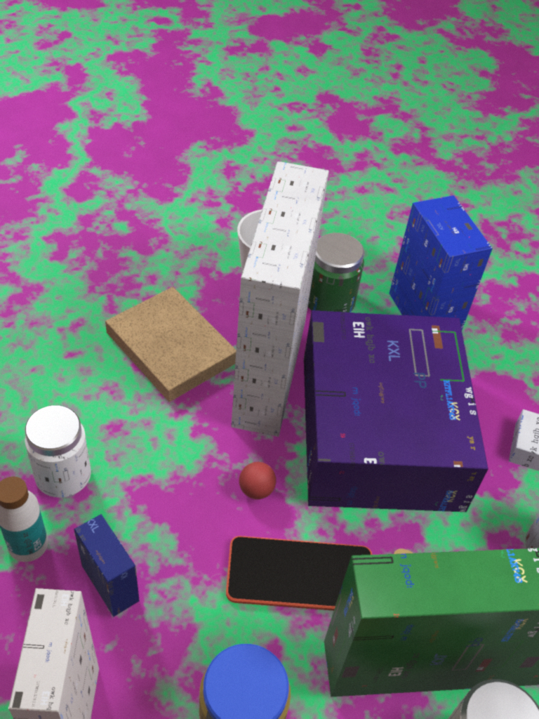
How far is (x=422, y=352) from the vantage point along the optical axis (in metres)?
1.010

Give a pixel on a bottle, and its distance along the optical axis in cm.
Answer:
(21, 521), 84.4 cm

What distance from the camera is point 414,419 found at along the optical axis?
946mm

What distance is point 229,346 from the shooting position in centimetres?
108.7

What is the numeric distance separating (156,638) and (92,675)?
8.1 cm

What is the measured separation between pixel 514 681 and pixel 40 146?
104.3 cm

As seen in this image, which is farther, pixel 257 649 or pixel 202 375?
pixel 202 375

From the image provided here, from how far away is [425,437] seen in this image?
93.1cm

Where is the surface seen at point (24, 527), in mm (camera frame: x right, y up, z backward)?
(-247, -170, -853)

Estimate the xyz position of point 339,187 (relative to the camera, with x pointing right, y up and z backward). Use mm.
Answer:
(112, 276, -1350)

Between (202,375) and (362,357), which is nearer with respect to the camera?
(362,357)

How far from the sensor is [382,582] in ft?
2.327

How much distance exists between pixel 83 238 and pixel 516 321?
2.077 ft

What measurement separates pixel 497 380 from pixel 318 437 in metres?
0.321

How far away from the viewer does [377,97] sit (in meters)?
1.521

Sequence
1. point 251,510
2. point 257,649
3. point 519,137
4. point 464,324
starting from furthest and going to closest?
point 519,137 → point 464,324 → point 251,510 → point 257,649

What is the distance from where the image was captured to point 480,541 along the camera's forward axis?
37.84 inches

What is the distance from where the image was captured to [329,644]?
33.06 inches
